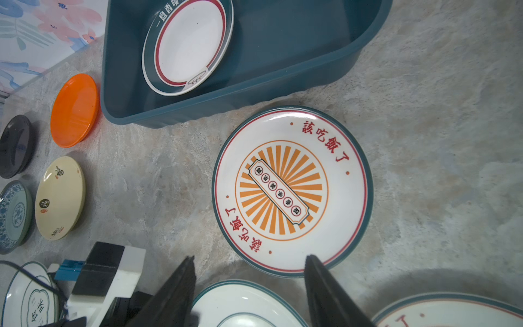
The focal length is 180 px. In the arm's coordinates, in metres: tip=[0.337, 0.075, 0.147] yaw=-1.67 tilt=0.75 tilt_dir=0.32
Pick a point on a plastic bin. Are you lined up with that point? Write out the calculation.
Plastic bin: pixel (297, 43)
Spot straight below the gripper: (285, 231)
Offset right in the picture ≈ 0.029 m
Offset up in the picture ≈ 0.218 m
Picture right, in the arm's axes = (cos(yaw), sin(yaw)) = (cos(-1.67), sin(-1.67)) = (-0.099, -0.995)
Picture up, in the arm's axes = (-sin(yaw), cos(yaw)) = (0.995, -0.099)
Move = offset right × picture right + offset up × picture up = 0.029 × (-0.099, -0.995) + 0.218 × (0.995, -0.099) = (0.214, -0.050) m
Target = tip + move = (0.337, 0.075) + (0.214, -0.050) = (0.551, 0.025) m
Distance to move = √(0.214² + (-0.050)²) = 0.220 m
Lined up (within 0.02 m)? 0.220 ≥ 0.02, so no
